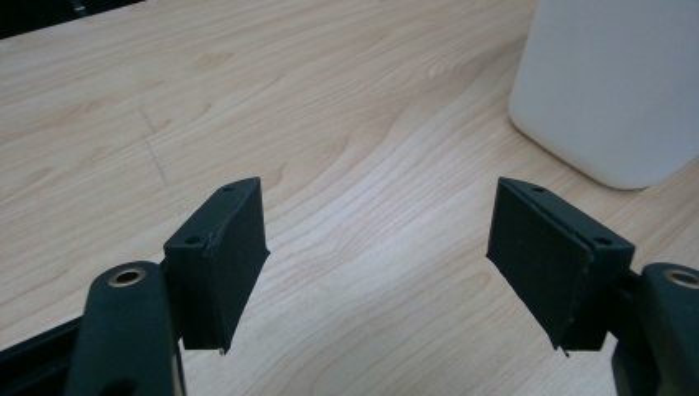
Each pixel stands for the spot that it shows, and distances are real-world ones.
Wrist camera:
**Find the distance between the spot at (584, 281) and the spot at (498, 281).**
About 0.115 meters

**Find the distance between the spot at (366, 80) and the spot at (576, 33).**
About 0.152 meters

**Find the distance between the spot at (518, 263) and the spot at (595, 344).**
About 0.024 meters

**how about the spot at (584, 281), is it farther than 0.04 meters from the camera
Return a boolean.**
True

**quick check: the spot at (366, 80) or the spot at (576, 33) closer to cam?**
The spot at (576, 33)

**The spot at (595, 344) closer than the spot at (526, 334)? Return a boolean.**
True

